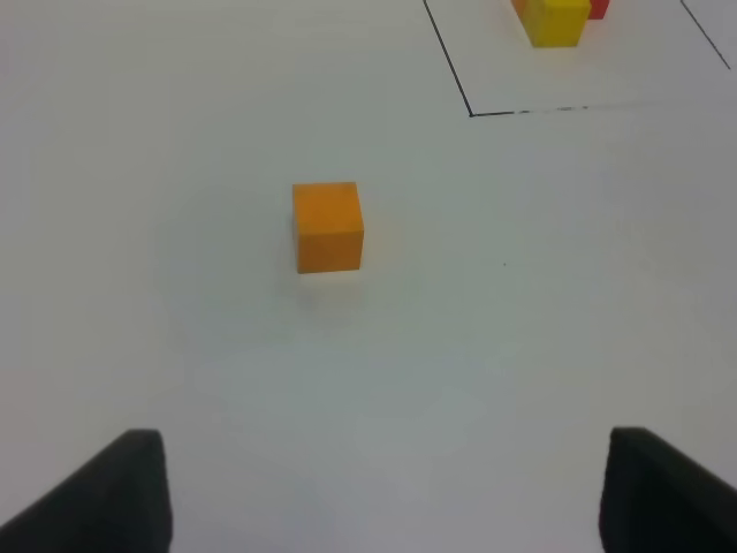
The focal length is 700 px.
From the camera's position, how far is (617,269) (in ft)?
1.503

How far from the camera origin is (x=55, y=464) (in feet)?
1.174

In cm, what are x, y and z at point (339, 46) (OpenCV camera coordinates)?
(-2.3, -18.6, 58.0)

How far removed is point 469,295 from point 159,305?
0.189 meters

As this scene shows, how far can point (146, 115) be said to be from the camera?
516 millimetres

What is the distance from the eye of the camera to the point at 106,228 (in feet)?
1.480

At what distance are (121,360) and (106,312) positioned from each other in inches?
1.36

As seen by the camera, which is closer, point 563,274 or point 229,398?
point 229,398

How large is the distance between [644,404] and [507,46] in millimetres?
332

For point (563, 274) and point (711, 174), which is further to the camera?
point (711, 174)

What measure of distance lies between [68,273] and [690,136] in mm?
455

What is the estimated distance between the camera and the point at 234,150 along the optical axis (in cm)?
50.1

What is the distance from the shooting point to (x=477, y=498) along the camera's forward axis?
0.362 meters

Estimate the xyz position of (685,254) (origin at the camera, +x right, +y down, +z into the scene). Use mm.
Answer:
(211, -13, 470)

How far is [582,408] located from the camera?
0.396 meters

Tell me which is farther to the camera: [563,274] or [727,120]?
[727,120]

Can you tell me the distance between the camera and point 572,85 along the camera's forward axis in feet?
1.866

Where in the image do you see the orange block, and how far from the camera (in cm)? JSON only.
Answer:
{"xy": [327, 225], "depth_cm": 41.0}
